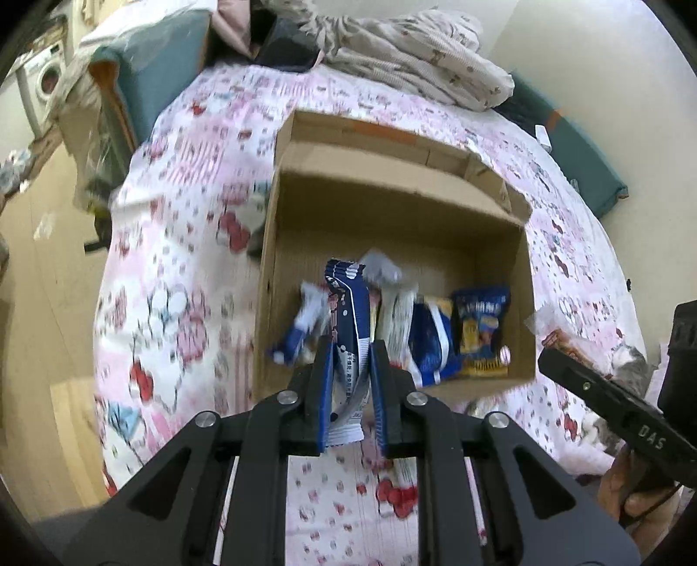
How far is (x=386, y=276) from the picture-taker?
302 millimetres

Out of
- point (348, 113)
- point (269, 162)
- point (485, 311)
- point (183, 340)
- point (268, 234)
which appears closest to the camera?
point (268, 234)

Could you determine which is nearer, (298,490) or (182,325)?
(298,490)

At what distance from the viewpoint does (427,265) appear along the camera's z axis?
13.15 inches

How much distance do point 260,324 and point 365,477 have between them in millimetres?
199

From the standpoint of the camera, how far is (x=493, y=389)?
22.2 cm

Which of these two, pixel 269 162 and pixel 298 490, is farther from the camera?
pixel 269 162

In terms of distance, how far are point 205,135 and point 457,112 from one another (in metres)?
0.806

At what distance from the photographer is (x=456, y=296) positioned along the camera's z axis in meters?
0.326

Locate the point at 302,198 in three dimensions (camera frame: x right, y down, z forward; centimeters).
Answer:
(-4.5, -7.5, 24.0)

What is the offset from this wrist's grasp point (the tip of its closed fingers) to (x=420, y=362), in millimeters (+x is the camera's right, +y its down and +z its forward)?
(74, 54, 137)

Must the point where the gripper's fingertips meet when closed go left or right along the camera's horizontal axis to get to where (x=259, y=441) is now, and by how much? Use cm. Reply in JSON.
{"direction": "left", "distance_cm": 2.4}

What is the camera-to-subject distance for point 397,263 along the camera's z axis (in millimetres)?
322

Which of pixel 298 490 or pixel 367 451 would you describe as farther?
pixel 367 451

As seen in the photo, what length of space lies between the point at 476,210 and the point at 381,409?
240mm

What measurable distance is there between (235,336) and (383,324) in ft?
0.509

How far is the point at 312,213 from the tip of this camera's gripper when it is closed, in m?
0.174

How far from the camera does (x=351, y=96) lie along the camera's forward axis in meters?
0.604

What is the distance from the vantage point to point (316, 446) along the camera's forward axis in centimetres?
6.5

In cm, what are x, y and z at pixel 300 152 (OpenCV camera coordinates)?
(-5.4, -13.6, 26.3)

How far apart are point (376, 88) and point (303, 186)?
0.679 meters

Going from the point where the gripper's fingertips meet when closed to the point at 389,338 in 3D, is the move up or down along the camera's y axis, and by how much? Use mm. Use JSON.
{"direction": "down", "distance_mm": 23}

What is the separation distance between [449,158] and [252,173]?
31.1 centimetres

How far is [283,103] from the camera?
1.571 feet

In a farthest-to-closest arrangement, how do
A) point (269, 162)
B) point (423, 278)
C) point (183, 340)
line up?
point (269, 162) → point (423, 278) → point (183, 340)

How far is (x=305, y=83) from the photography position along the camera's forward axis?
23.08 inches

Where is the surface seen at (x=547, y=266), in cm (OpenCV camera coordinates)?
(41.7, -2.7, 45.6)
